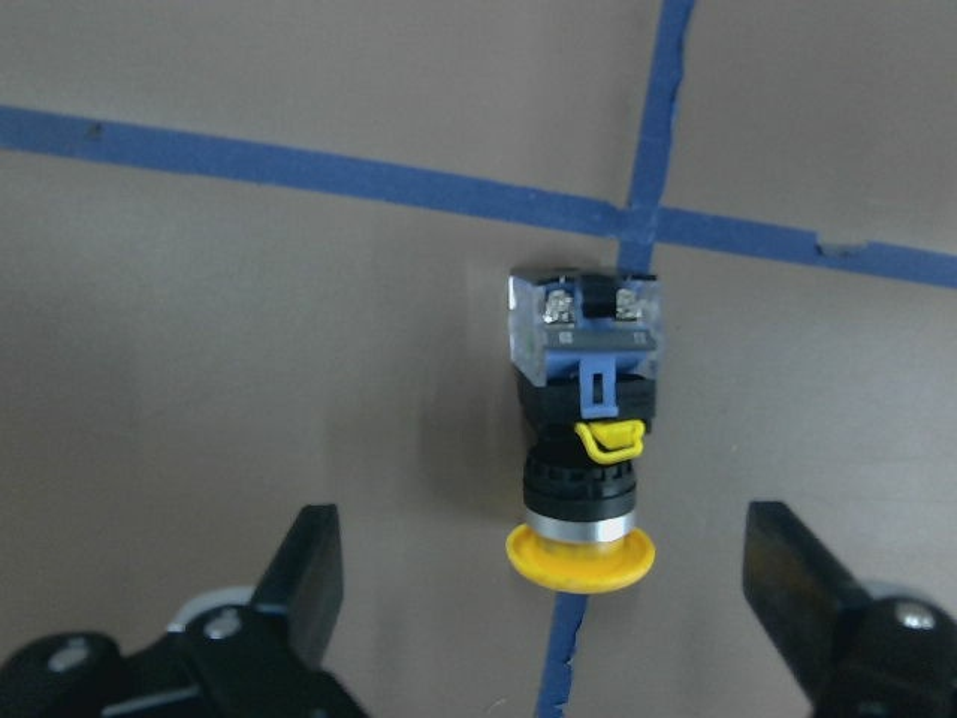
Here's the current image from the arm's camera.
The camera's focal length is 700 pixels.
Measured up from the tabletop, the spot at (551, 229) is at 0.0 cm.
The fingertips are 4.3 cm off the tabletop.
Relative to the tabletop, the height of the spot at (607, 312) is 3.7 cm.
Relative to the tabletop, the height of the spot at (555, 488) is 3.0 cm.
